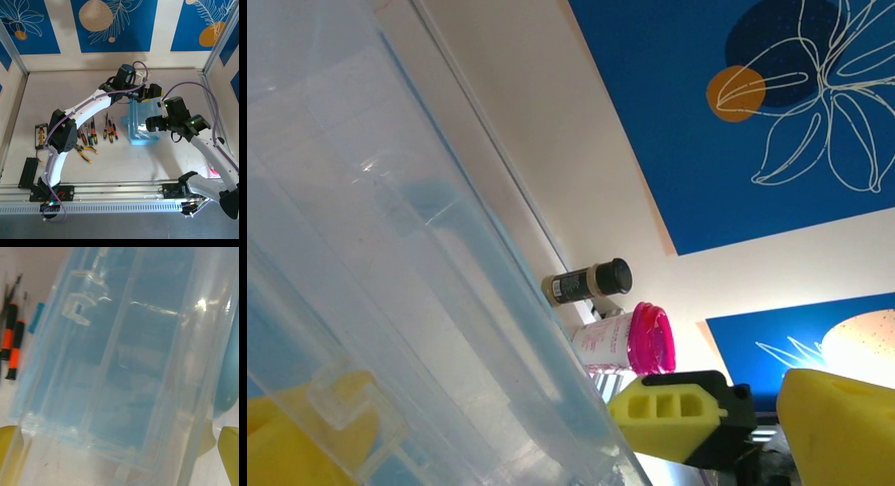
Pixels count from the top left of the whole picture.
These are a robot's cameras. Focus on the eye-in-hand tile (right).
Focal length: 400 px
**Question:** Would you say the dark bottle located at x=587, y=281 is wider than 1 inch?
**Answer:** Yes.

**Question:** Estimate the distance between the camera and the pink-lidded cup located at x=620, y=342. Round it.
**Answer:** 18 inches or so.

